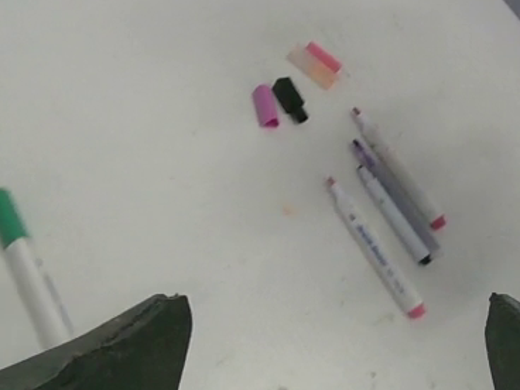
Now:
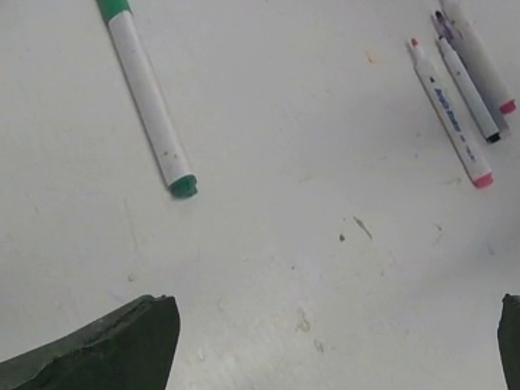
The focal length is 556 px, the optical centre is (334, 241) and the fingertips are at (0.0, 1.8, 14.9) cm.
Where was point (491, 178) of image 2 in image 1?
[424, 307]
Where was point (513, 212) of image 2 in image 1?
[453, 335]
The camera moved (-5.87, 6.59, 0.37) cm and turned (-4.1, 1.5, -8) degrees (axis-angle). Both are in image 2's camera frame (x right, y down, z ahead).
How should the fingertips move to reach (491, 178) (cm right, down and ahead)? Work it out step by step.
In image 1: (424, 307)
Lens distortion: small
With the camera's turn undone = (424, 307) rotated by (4.1, -1.5, 8) degrees = (401, 278)
Disparity in y = 278 - 178 = 100 px
Pixels from centre = 278 - 241 = 37 px
Depth = (focal length * move down - pixels from centre * move ahead) / disparity = (556 * 6.59 - 37 * 0.37) / 100 = (3664.04 - 13.69) / 100 = 3650.35 / 100 = 36.5 cm
Right of the camera = (x - centre x) * depth / focal length = (491 - 334) * 36.5 / 556 = 10.3 cm
Down from the camera = (y - centre y) * depth / focal length = (178 - 241) * 36.5 / 556 = -4.1 cm
From the fingertips = (right, down, depth) - fingertips = (10.3, -4.1, 36.5) - (0.0, 1.8, 14.9) = (10.3, -5.9, 21.6) cm
Between the fingers? no
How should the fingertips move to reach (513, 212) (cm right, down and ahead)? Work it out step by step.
In image 1: (453, 335)
Lens distortion: small
With the camera's turn undone = (453, 335) rotated by (4.1, -1.5, 8) degrees = (426, 309)
Disparity in y = 309 - 212 = 97 px
Pixels from centre = 309 - 241 = 68 px
Depth = (focal length * move down - pixels from centre * move ahead) / disparity = (556 * 6.59 - 68 * 0.37) / 97 = (3664.04 - 25.16) / 97 = 3638.88 / 97 = 37.5 cm
Right of the camera = (x - centre x) * depth / focal length = (513 - 334) * 37.5 / 556 = 12.1 cm
Down from the camera = (y - centre y) * depth / focal length = (212 - 241) * 37.5 / 556 = -2.0 cm
From the fingertips = (right, down, depth) - fingertips = (12.1, -2.0, 37.5) - (0.0, 1.8, 14.9) = (12.1, -3.8, 22.6) cm
Between the fingers? no
